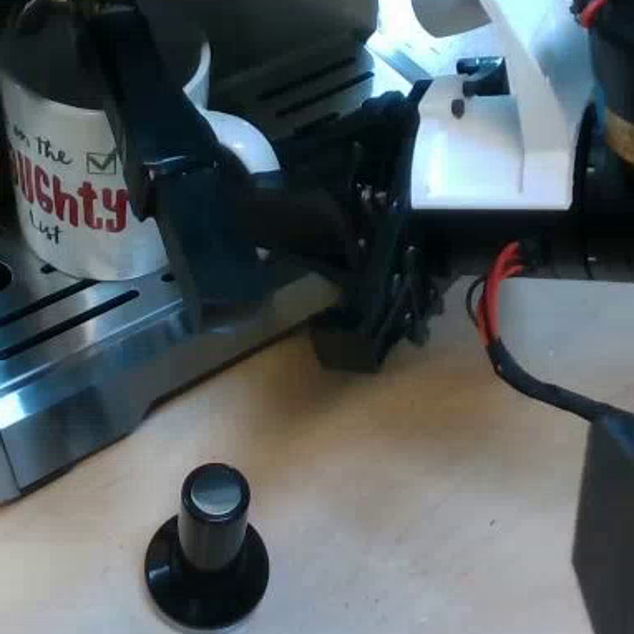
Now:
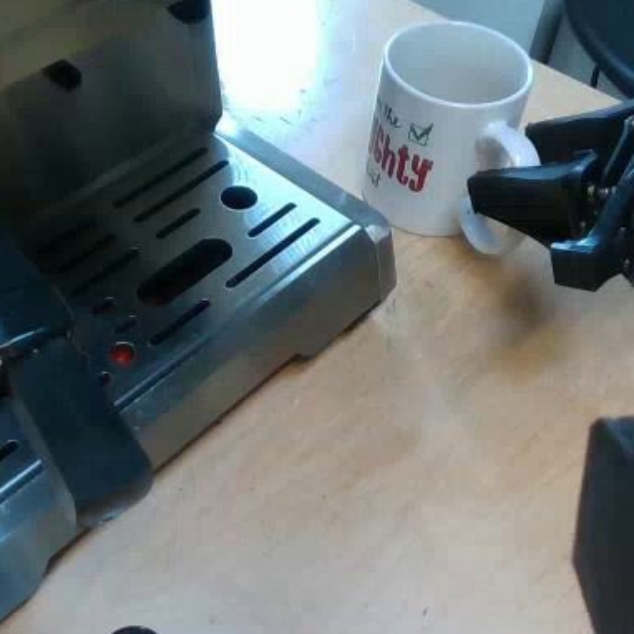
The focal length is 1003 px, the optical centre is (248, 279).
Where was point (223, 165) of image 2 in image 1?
[368, 76]
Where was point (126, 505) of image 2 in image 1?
[245, 318]
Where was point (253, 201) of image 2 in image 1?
hidden
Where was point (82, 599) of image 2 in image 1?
[173, 447]
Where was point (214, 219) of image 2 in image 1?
hidden
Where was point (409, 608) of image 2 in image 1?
[477, 516]
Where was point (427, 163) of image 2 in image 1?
hidden
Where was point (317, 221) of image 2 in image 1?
hidden
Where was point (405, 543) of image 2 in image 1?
[484, 459]
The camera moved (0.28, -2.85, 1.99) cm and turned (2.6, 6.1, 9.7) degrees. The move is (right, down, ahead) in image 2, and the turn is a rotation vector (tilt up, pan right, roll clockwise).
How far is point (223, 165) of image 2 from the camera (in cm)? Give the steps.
Match in image 1: (368, 76)
Lens distortion: small
With the camera's turn undone = (368, 76) rotated by (-2.6, -6.1, -9.7) degrees = (229, 116)
Shift in y = 116 - 165 = -49 px
Pixels from centre = 116 - 279 = -163 px
Depth = (focal length · move down - pixels from centre · move ahead) / shift = (1003 · (-2.85) - (-163) · 1.99) / (-49) = (-2858.55 - (-324.37)) / (-49) = -2534.18 / (-49) = 51.7 cm
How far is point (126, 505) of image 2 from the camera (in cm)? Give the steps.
Match in image 1: (245, 318)
Lens distortion: small
With the camera's turn undone = (245, 318) rotated by (-2.6, -6.1, -9.7) degrees = (149, 373)
Shift in y = 373 - 505 = -132 px
Pixels from centre = 373 - 279 = 94 px
Depth = (focal length · move down - pixels from centre · move ahead) / shift = (1003 · (-2.85) - 94 · 1.99) / (-132) = (-2858.55 - 187.06) / (-132) = -3045.61 / (-132) = 23.1 cm
